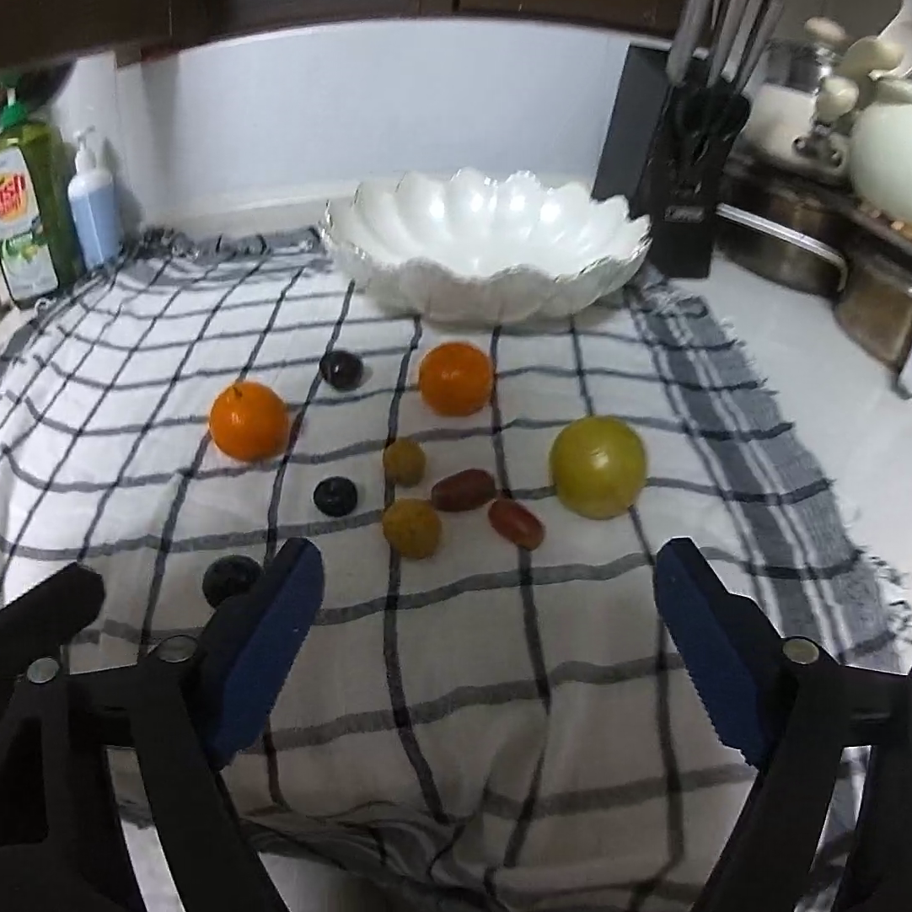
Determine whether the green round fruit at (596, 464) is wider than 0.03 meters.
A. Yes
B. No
A

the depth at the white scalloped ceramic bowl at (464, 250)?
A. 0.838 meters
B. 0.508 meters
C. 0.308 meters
B

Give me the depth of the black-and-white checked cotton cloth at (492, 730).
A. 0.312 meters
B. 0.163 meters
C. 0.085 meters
B

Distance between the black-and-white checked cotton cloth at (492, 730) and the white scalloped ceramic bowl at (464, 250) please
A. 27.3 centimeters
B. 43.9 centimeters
B

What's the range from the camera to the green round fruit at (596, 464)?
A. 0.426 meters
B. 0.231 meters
B

